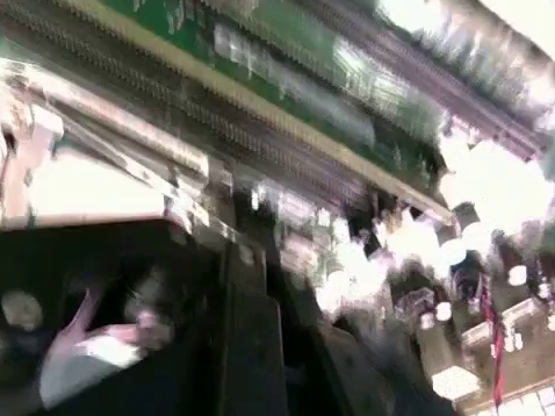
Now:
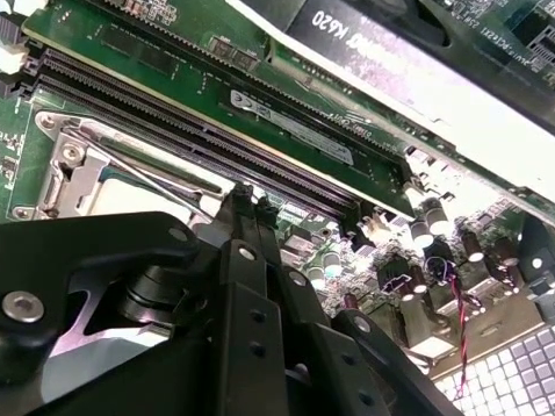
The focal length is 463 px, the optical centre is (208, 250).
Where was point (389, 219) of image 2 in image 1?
[414, 215]
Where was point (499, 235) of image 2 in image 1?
[546, 253]
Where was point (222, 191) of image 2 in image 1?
[204, 170]
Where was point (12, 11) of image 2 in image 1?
out of view
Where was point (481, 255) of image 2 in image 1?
[523, 270]
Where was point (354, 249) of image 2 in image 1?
[367, 252]
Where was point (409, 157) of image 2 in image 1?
[444, 137]
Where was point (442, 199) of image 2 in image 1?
[480, 197]
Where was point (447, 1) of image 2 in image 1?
out of view
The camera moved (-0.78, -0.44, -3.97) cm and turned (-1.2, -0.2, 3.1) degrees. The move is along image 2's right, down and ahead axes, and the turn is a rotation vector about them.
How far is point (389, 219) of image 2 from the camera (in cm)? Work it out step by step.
Same point in image 1: (414, 215)
Lens distortion: small
With the camera's turn undone = (414, 215) rotated by (1.2, 0.2, -3.1) degrees = (414, 194)
Disparity in x = 414 - 389 = 25 px
Pixels from centre = 414 - 208 = 206 px
Depth = (focal length × move right - pixels from centre × move ahead) / disparity = (463 × (-0.78) - 206 × (-3.97)) / 25 = (-361.14 - (-817.82)) / 25 = 456.68 / 25 = 18.3 cm
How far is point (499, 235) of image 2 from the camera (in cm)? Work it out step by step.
Same point in image 1: (546, 253)
Lens distortion: too large to triangulate
Depth by eye ≈ 20.1 cm
